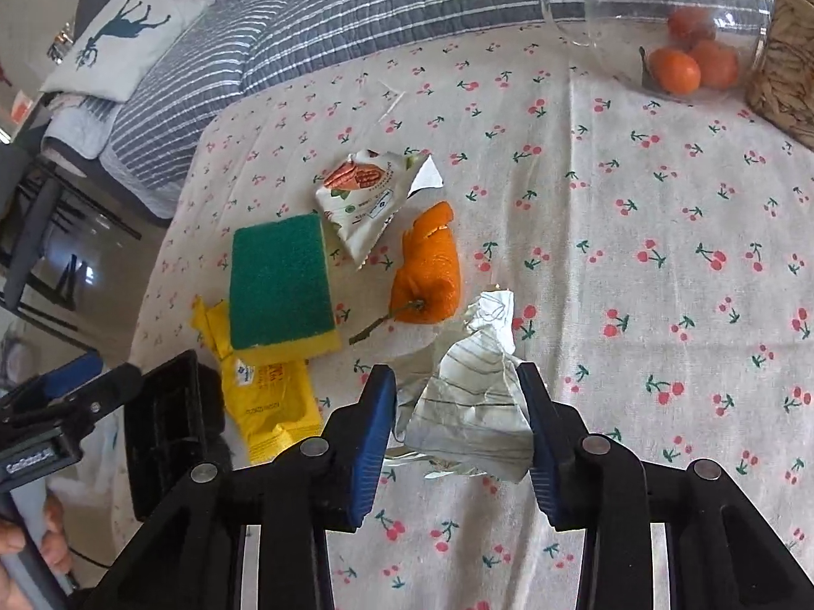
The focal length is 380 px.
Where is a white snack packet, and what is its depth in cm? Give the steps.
Position in the image: (368, 188)
Endpoints: (336, 229), (410, 155)
Apparent size = √((410 - 336)² + (229 - 155)²) = 105 px
True size ≈ 6.9 cm
Distance from the camera = focal length · true size / apparent size = 380 · 6.9 / 105 = 25.0 cm
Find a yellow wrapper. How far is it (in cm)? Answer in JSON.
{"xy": [268, 402], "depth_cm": 19.8}
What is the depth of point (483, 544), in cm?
14.8
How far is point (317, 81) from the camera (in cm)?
34.0
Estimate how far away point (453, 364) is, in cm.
11.7
